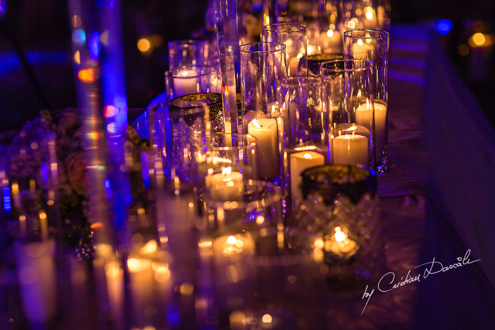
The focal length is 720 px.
Operator: How long is the clear glass votive holder near (379,80) in reality? Measure in metres.
Robot: 0.31 meters
Operator: wondering how long the lit candle near (37,279) is
Measure in metres.
Robot: 0.13 meters
Operator: Width across the lit candle near (37,279), please. Measure in metres.
Robot: 0.06 meters
Operator: Looking at this photo, is the blurred floral arrangement near (67,171) or the clear glass votive holder near (379,80) farther from where the picture was taken?
Robot: the clear glass votive holder
